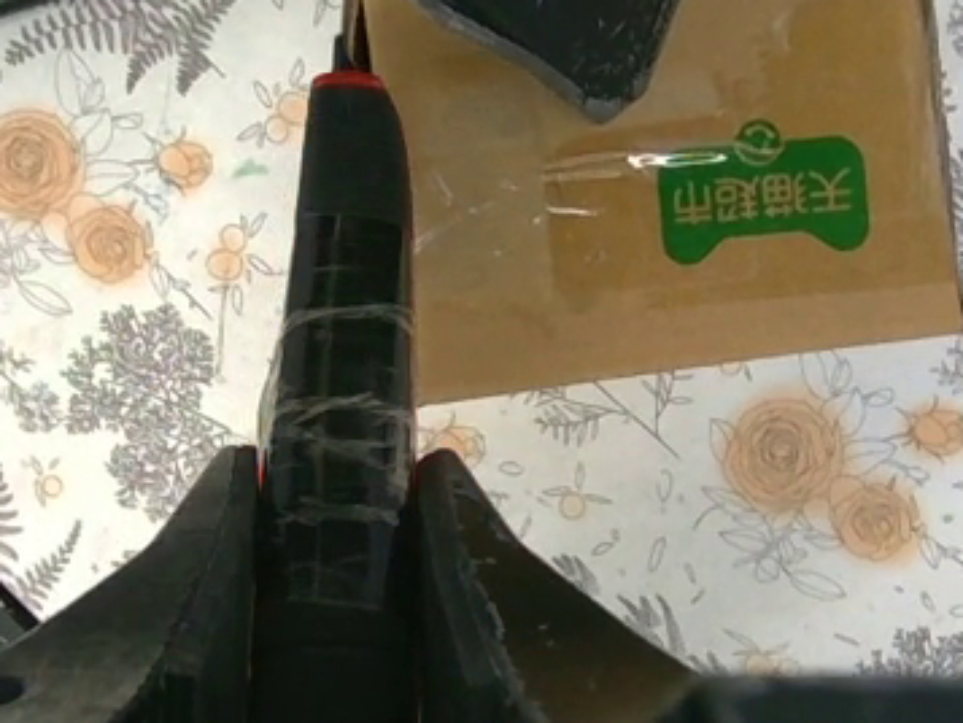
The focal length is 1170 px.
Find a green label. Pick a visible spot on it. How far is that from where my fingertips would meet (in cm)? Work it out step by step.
Where the fingertips would meet: at (339, 467), depth ≈ 14.9 cm
Green label: at (759, 187), depth ≈ 23.7 cm
Forward = object depth - fingertip depth = 23.7 - 14.9 = 8.8 cm
Right of the fingertips ≈ 8.5 cm
Down from the fingertips ≈ -4.6 cm
Straight-line distance = sqrt(forward^2 + right^2 + down^2) = sqrt(8.8^2 + 8.5^2 + (-4.6)^2) = 13.1 cm
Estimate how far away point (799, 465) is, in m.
0.418
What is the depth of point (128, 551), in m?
0.426
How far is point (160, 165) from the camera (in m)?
0.421
